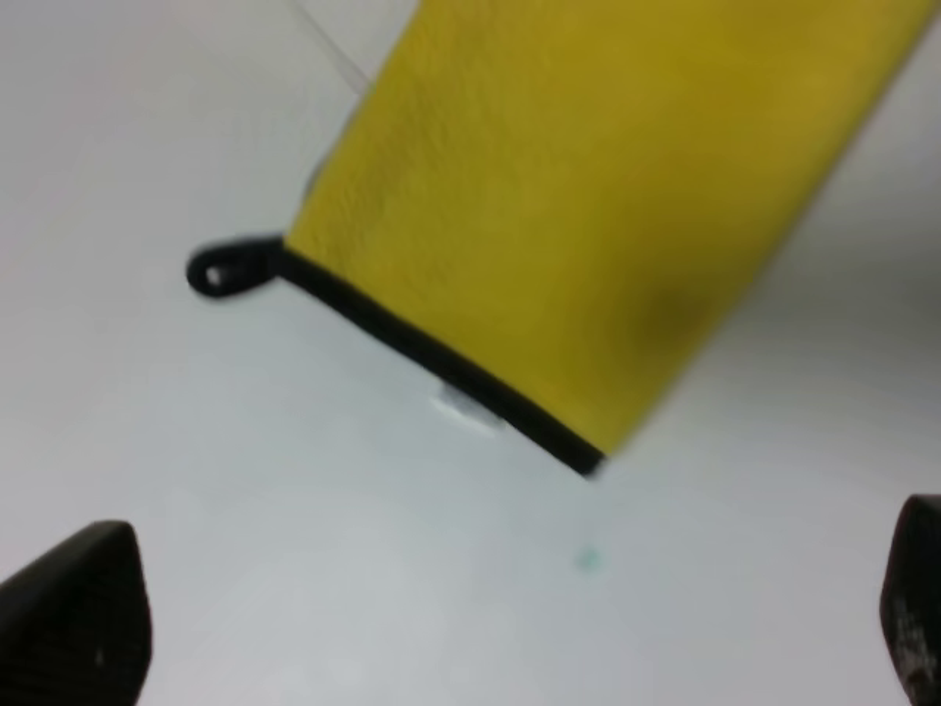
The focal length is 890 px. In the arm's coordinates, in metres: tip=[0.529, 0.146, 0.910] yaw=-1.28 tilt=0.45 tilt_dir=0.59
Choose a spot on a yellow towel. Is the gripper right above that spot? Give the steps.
Yellow towel: pixel (563, 180)
Going straight down, the gripper lands at: (559, 467)
Gap right in the image ≈ 0.002 m
Gap up in the image ≈ 0.090 m
Image right, in the arm's axes = (cos(yaw), sin(yaw)) = (cos(-1.28), sin(-1.28)) = (0.287, -0.958)
Image up, in the arm's axes = (-sin(yaw), cos(yaw)) = (0.958, 0.287)
Move = gap right · image right + gap up · image up = 0.002 · (0.287, -0.958) + 0.090 · (0.958, 0.287) = (0.087, 0.024) m
New position = tip + move = (0.529, 0.146) + (0.087, 0.024) = (0.616, 0.170) m
Distance to move = √(0.087² + 0.024²) = 0.090 m
Lined up (within 0.02 m)? 0.090 ≥ 0.02, so no
